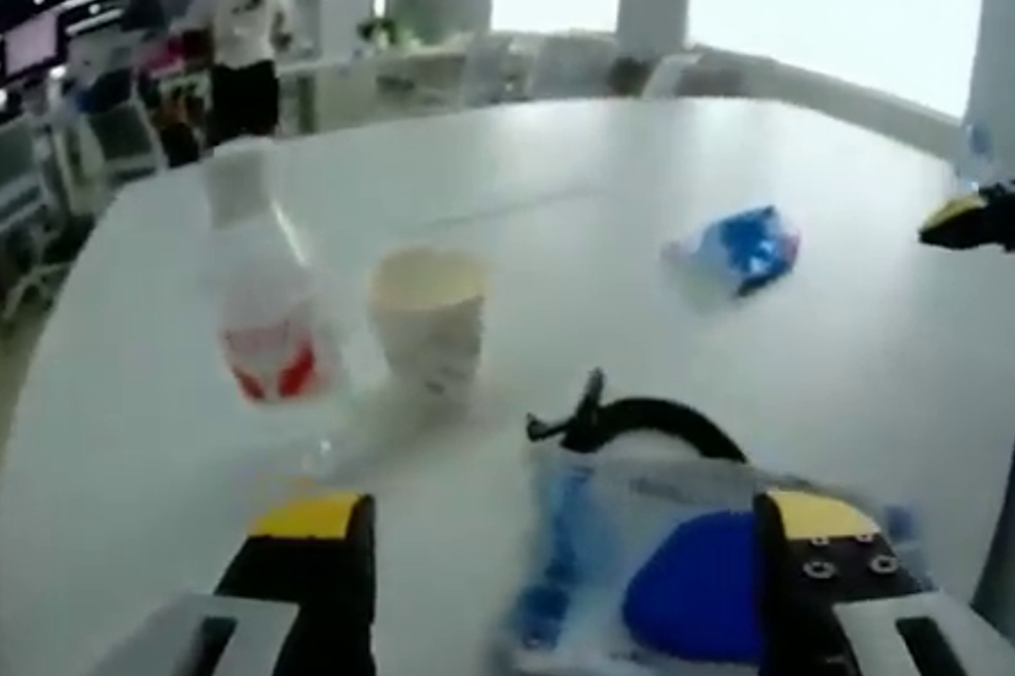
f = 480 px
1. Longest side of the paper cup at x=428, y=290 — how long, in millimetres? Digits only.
90
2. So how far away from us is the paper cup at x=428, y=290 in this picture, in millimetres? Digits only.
270
